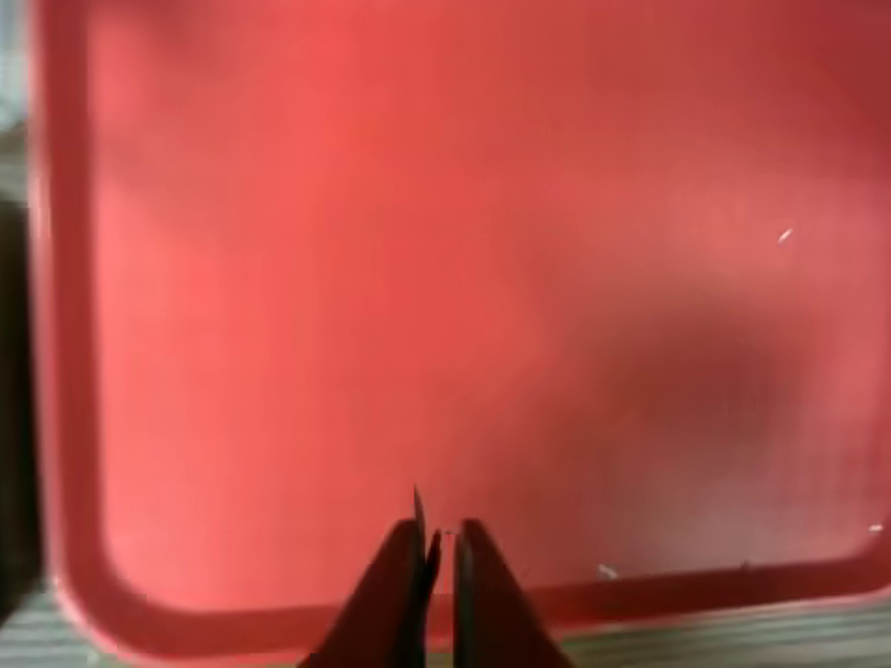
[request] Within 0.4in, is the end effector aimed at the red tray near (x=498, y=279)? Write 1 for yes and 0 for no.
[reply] 0
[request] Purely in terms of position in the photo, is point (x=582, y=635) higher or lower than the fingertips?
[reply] Lower.
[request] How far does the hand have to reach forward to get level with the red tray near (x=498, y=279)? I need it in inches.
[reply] 6in.
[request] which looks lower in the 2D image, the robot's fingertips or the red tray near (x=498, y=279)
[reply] The robot's fingertips.
